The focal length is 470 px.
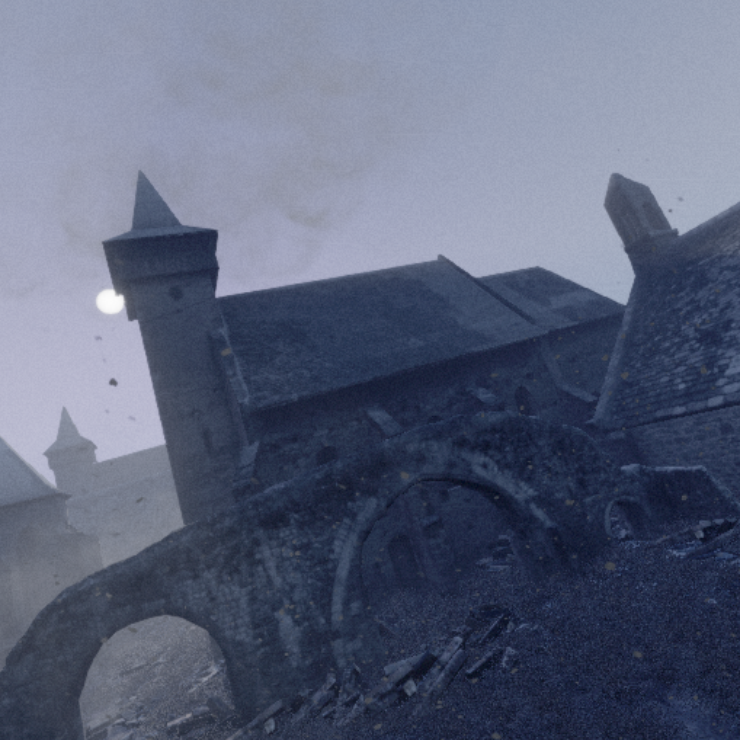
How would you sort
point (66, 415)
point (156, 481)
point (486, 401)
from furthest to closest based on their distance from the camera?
point (66, 415) > point (156, 481) > point (486, 401)

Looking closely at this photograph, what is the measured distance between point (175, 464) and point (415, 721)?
11263 millimetres

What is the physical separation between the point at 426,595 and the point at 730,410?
418 inches

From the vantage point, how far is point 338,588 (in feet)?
35.4

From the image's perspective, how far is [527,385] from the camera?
64.2ft

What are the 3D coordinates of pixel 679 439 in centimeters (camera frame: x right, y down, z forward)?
(994, 220, 1574)

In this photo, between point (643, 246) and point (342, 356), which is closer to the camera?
point (342, 356)

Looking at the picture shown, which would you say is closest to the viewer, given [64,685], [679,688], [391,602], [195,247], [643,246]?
[679,688]

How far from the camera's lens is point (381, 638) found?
1191cm

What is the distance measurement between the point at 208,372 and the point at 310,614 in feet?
33.0

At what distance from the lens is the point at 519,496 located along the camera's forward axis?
41.6 ft

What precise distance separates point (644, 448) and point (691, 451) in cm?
154

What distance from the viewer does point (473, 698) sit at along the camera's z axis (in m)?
8.23

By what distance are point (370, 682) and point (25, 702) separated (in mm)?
6528

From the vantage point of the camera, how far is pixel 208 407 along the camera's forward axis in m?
17.1

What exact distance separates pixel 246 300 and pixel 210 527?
12.2 m

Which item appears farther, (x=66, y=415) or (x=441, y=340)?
(x=66, y=415)

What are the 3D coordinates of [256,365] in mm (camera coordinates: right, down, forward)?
(-4204, -190, 16856)

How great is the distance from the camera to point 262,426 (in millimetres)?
15221

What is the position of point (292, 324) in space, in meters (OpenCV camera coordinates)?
(-3.27, -1.92, 19.20)

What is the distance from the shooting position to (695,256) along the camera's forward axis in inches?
733

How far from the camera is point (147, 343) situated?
55.9 ft

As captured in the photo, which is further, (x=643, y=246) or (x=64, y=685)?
(x=643, y=246)
